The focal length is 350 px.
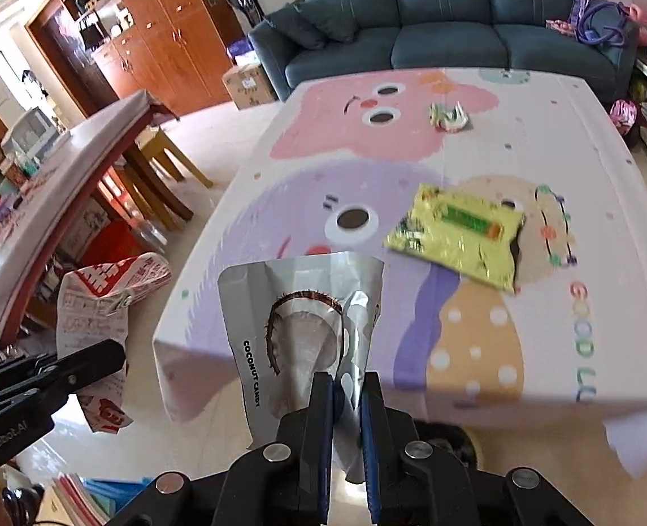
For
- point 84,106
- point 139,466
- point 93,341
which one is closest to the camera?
point 93,341

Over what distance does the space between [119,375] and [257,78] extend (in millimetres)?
2670

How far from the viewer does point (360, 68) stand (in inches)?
69.73

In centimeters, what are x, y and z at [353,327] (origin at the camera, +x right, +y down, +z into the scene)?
(1.0, 2.2, 12.0)

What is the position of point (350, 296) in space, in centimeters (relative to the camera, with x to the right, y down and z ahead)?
(0.9, 1.2, 12.4)

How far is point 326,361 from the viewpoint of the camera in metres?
0.123

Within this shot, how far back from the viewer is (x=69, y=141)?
51.84 inches

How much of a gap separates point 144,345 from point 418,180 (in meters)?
1.393

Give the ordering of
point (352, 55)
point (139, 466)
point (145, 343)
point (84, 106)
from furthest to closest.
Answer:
1. point (84, 106)
2. point (352, 55)
3. point (145, 343)
4. point (139, 466)

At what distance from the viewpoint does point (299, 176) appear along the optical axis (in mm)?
522

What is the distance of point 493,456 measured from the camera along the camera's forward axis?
76.3 cm

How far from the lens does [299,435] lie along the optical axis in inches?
3.34

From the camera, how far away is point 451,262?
35.3 centimetres

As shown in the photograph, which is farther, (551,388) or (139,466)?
(139,466)

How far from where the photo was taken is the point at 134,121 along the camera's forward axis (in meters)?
1.295

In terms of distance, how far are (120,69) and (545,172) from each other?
3871mm

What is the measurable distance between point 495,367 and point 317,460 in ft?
0.892

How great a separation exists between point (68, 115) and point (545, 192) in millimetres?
5002

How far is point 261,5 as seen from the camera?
235.2 centimetres

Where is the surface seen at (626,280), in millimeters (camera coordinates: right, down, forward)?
(343, 8, 285)

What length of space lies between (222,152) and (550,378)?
2242 mm
